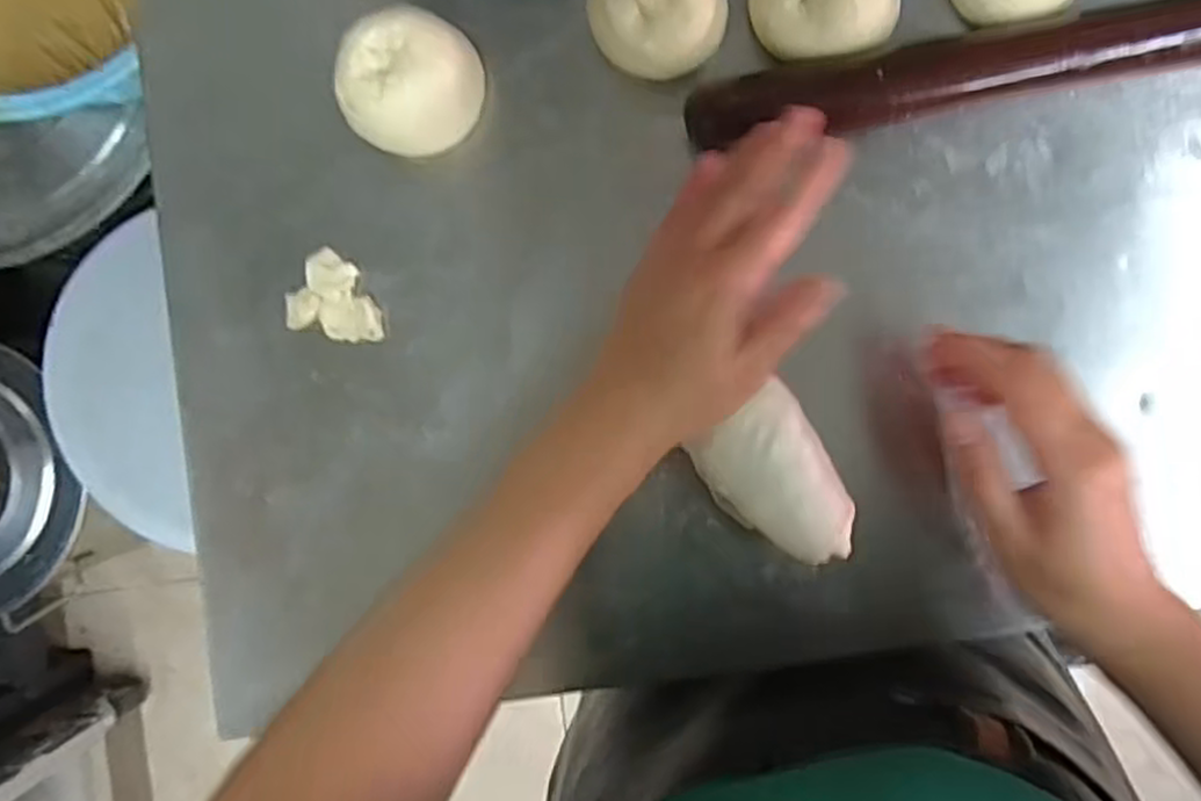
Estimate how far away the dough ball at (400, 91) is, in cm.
43.9
